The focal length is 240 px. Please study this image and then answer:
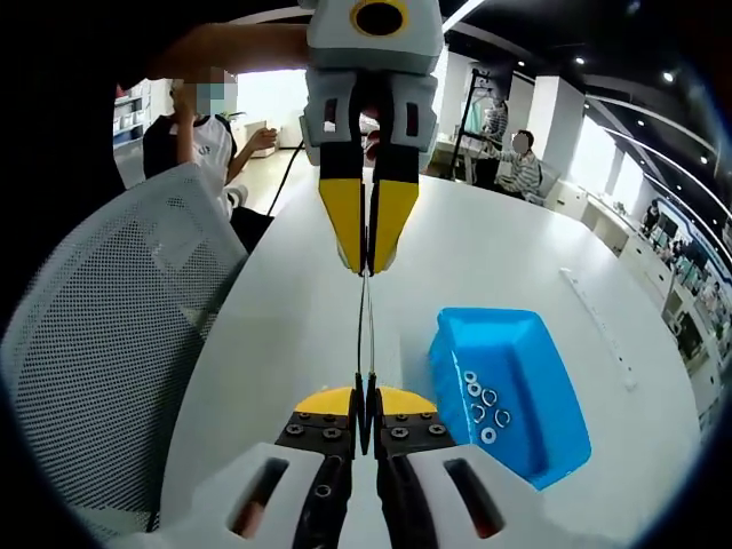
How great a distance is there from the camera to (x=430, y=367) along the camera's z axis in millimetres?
213

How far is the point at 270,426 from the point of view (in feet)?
0.498

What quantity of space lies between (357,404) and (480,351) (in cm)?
17.5

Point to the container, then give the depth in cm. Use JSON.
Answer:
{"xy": [549, 378], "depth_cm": 16.8}

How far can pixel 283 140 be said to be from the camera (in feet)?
12.092

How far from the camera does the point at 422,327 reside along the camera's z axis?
0.250 meters

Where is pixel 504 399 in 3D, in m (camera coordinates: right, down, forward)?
(0.131, 0.116, 0.184)

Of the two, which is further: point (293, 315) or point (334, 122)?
point (293, 315)

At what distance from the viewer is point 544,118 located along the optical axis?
249.1 cm

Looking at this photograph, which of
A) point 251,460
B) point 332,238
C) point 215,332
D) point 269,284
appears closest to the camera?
point 251,460

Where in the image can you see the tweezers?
(366,326)

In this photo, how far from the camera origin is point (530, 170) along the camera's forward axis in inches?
65.01

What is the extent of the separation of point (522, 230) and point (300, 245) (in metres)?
0.518

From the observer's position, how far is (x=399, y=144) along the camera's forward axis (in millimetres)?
113

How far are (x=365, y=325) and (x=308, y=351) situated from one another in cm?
6.5

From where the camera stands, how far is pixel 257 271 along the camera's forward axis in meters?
0.285

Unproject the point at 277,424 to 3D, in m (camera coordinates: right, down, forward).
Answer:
(-0.071, 0.114, 0.154)

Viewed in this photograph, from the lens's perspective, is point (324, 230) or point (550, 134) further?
point (550, 134)

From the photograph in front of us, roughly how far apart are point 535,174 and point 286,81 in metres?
3.971
